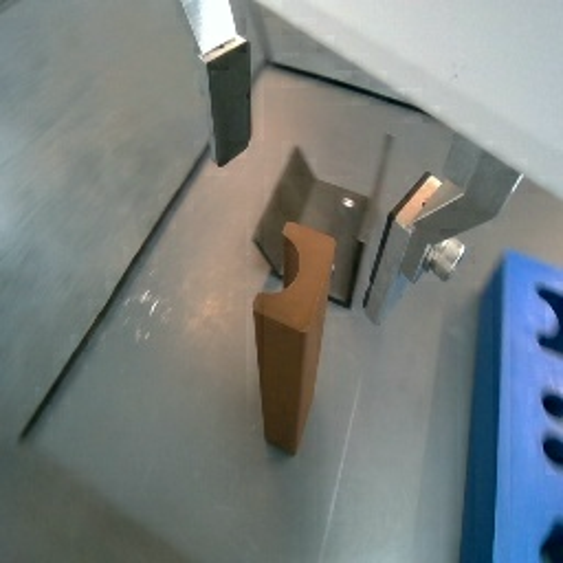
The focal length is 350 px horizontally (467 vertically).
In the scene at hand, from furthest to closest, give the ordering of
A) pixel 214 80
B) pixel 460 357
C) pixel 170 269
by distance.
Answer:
pixel 170 269 → pixel 460 357 → pixel 214 80

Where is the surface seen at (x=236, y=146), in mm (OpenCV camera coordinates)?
(-16, -43, 143)

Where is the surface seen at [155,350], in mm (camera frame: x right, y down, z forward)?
(-114, 48, 327)

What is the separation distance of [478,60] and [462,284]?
0.34 meters

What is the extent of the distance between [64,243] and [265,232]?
0.19 metres

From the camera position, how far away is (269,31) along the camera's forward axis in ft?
1.81

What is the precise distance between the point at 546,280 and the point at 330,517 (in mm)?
239

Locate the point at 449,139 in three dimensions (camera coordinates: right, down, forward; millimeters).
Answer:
(238, -147, 465)

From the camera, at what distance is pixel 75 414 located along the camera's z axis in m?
0.30

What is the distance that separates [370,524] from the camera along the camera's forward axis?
0.849 ft

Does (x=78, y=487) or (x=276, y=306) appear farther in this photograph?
(x=78, y=487)

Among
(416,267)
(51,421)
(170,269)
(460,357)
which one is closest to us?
(416,267)

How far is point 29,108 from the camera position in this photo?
32.3cm

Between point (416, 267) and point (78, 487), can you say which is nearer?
point (416, 267)

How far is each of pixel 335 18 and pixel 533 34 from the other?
0.133ft

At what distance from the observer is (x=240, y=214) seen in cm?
40.7

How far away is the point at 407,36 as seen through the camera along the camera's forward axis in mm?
71

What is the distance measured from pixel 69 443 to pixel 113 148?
225mm

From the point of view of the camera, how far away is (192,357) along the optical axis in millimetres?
323

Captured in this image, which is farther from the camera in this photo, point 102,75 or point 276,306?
point 102,75

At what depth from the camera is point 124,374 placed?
1.035ft

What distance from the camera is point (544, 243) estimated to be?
1.250 feet

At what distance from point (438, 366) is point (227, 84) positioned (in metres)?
0.28
